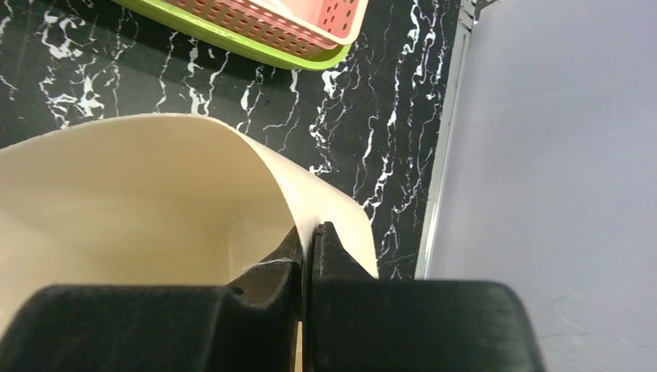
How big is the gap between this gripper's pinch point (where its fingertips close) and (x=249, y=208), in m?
0.091

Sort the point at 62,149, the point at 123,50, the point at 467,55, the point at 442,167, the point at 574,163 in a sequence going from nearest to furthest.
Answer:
the point at 62,149, the point at 123,50, the point at 574,163, the point at 442,167, the point at 467,55

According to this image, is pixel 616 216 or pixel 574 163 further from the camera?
pixel 574 163

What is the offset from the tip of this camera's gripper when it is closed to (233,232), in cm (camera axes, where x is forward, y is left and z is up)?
(9.1, 6.1, -1.3)

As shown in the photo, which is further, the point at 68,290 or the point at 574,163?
the point at 574,163

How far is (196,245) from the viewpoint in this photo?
0.240 meters

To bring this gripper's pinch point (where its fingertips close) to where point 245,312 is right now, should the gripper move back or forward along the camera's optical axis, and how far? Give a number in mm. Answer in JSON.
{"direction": "back", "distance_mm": 106}

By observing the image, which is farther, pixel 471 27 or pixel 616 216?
pixel 471 27

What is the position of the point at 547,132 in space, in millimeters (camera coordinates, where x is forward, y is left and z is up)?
(507, -332, 86)

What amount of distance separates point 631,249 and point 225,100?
0.508m

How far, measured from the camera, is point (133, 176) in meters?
0.184

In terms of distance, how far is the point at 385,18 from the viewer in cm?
53.7

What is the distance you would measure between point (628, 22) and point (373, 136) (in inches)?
14.89

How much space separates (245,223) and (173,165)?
0.072m

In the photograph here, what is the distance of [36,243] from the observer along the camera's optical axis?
0.611 ft

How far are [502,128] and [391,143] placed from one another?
0.204 m

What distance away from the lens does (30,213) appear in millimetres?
179

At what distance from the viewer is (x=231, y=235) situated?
0.242m

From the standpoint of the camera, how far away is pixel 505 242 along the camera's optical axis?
517 mm

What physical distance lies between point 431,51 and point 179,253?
54.4 cm

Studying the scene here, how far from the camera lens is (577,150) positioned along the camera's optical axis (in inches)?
18.29

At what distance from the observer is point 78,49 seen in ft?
1.068

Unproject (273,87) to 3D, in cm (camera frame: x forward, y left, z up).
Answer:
(43.4, 7.2, 13.2)

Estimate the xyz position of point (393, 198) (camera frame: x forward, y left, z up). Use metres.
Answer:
(0.544, -0.105, -0.015)

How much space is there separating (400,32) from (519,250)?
0.393 meters

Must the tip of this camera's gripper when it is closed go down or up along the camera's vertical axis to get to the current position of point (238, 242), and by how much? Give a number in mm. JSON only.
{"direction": "down", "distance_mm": 21}

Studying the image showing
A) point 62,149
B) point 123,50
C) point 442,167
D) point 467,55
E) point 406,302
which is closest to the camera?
point 406,302
